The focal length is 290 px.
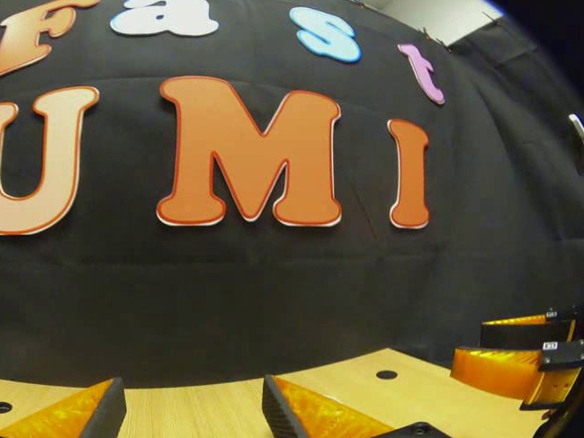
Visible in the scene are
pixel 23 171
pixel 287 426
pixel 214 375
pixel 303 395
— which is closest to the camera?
pixel 287 426

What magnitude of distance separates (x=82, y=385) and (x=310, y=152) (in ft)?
2.17

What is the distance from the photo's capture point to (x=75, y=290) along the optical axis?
1.118ft

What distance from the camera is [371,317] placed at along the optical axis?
0.65 m

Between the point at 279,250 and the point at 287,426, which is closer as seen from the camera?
the point at 287,426

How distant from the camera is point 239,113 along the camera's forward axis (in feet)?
1.51

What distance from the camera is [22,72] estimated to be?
0.951 ft

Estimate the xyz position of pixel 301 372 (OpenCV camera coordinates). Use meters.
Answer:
(0.049, 0.387, 0.575)

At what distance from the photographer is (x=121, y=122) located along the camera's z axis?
37.3 centimetres

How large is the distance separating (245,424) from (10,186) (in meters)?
0.62

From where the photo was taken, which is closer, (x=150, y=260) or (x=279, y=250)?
(x=150, y=260)

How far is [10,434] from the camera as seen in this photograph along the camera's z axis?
0.03 meters

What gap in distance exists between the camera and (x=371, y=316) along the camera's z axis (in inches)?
25.60

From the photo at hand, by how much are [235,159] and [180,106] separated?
0.14m

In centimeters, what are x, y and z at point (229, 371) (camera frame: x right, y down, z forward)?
(-10.3, 34.3, 48.9)

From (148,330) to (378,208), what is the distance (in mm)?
539

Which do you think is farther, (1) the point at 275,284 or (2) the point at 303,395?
(1) the point at 275,284

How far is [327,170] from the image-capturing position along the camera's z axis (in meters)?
0.54

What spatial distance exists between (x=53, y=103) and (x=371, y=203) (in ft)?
2.11

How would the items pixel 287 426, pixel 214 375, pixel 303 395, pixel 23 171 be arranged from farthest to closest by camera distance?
pixel 214 375 > pixel 23 171 > pixel 303 395 > pixel 287 426

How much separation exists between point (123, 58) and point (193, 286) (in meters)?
0.48

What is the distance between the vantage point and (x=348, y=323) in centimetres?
61.7

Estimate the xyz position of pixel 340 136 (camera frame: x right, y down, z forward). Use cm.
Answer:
(10.9, -18.9, 56.5)
